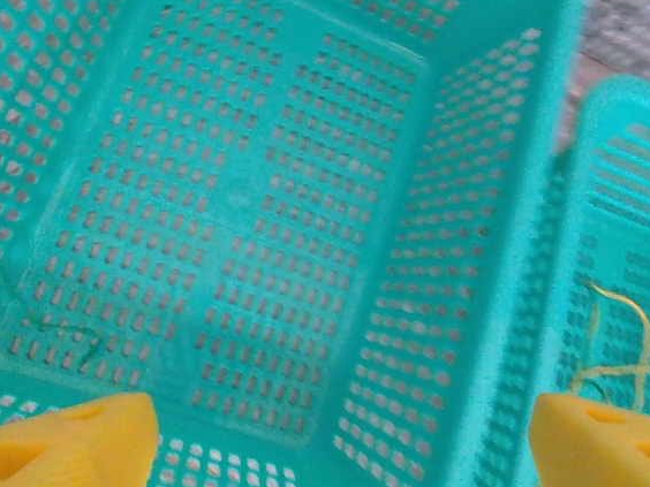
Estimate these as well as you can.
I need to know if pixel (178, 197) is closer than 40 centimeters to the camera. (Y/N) Y
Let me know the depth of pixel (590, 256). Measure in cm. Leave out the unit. 33.3
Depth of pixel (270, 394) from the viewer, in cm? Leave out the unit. 26.7
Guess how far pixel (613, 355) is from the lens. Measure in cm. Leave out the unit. 32.9
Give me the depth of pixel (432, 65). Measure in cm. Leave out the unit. 31.3
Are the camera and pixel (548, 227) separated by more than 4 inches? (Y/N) Y
